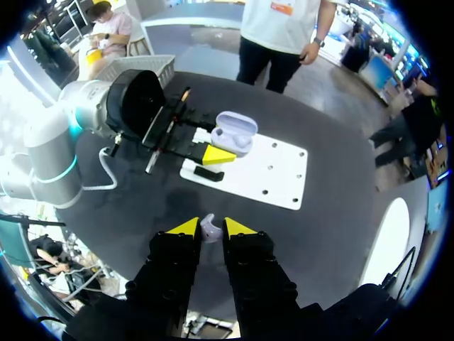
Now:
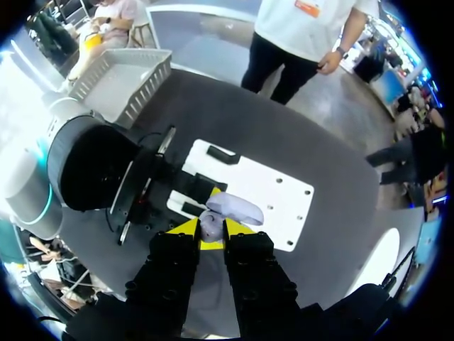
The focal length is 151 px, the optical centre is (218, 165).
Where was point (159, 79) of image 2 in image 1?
[165, 79]
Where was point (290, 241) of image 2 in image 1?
[295, 199]
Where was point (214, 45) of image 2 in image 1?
[206, 54]
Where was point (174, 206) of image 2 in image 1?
[187, 173]
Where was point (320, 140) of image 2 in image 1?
[306, 114]
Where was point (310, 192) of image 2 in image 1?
[304, 154]
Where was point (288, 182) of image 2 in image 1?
[282, 146]
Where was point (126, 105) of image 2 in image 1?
hidden
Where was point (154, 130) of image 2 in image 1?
hidden
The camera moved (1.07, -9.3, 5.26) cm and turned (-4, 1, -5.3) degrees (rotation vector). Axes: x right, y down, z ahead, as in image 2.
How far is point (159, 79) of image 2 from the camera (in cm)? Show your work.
In image 1: (165, 79)
Lens distortion: too large to triangulate
Estimated depth ≈ 32.9 cm
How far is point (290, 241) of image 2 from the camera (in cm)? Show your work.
In image 1: (295, 199)
Lens distortion: too large to triangulate
Estimated depth ≈ 27.6 cm
